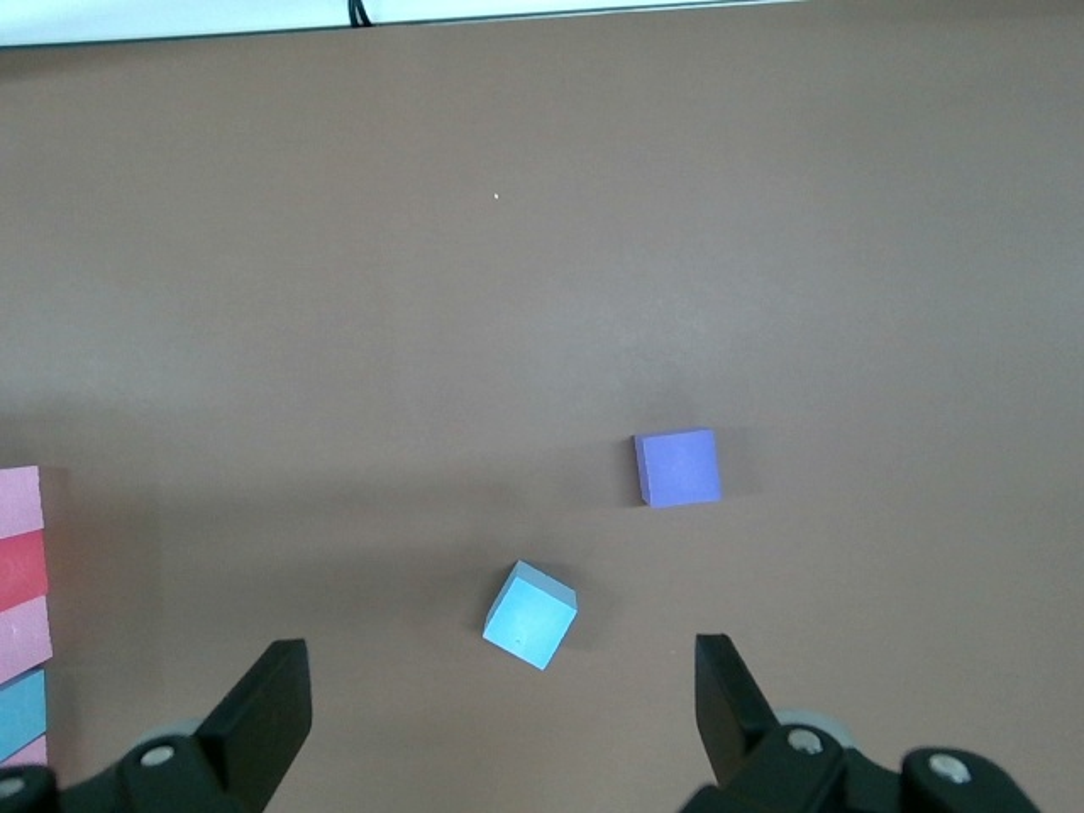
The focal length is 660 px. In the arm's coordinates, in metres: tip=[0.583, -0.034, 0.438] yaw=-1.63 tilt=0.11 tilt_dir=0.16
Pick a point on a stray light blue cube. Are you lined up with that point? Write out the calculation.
Stray light blue cube: at (532, 613)
Where the gripper would land: (542, 470)
Gap right in the image ≈ -0.008 m
Gap up in the image ≈ -0.115 m
Image right, in the arm's axes = (cos(yaw), sin(yaw)) = (cos(-1.63), sin(-1.63)) = (-0.059, -0.998)
Image up, in the arm's axes = (-sin(yaw), cos(yaw)) = (0.998, -0.059)
Move = gap right * image right + gap up * image up = -0.008 * (-0.059, -0.998) + (-0.115) * (0.998, -0.059) = (-0.114, 0.015) m
Target = tip + move = (0.583, -0.034) + (-0.114, 0.015) = (0.469, -0.019) m
Distance to move = sqrt((-0.114)^2 + 0.015^2) = 0.115 m
Lined up (within 0.02 m)? 0.115 >= 0.02, so no
